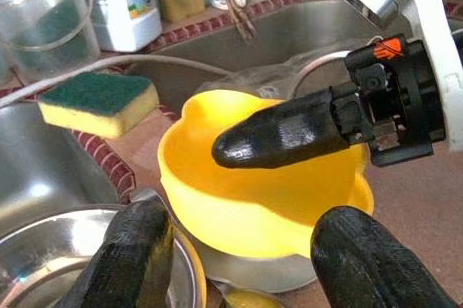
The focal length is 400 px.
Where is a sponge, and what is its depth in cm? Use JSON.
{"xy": [101, 104], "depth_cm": 37.2}
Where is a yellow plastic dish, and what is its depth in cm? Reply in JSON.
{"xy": [247, 212], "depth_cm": 18.4}
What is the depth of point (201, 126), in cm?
25.9
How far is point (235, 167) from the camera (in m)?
0.213
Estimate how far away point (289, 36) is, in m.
0.667
